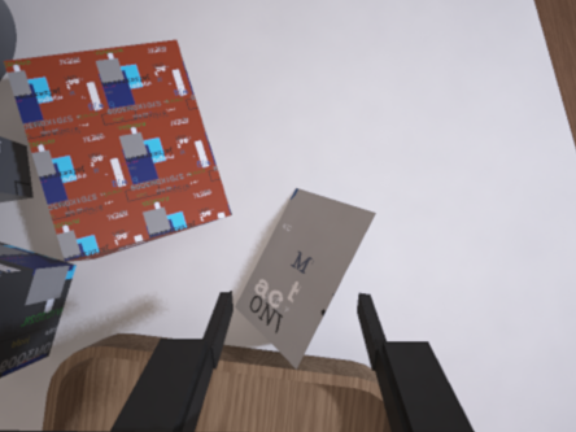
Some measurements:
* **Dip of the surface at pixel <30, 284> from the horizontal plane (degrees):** 90
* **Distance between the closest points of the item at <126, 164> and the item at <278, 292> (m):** 0.030
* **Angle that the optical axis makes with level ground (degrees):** 85
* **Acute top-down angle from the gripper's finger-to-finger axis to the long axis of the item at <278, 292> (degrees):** 64
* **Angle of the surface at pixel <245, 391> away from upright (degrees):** 90
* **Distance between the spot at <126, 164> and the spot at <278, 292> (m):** 0.125
